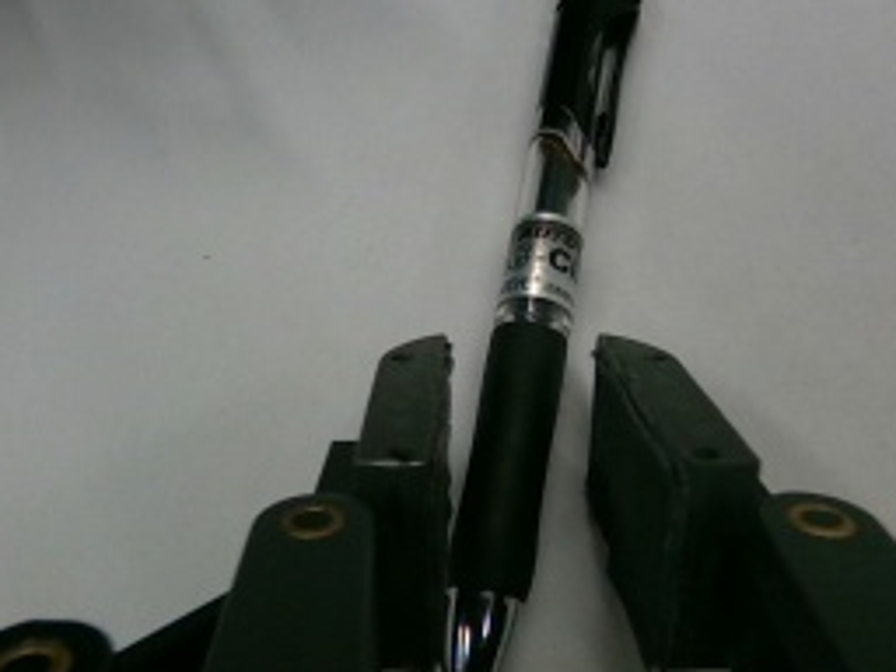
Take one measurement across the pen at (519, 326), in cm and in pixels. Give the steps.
True span ≈ 1.1 cm
Opposite edges: (493, 321), (565, 335)
Span in pixels = √((565 - 493)² + (335 - 321)²) = 73 px
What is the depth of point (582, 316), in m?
0.12
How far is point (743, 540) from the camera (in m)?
0.07
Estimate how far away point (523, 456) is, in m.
0.10
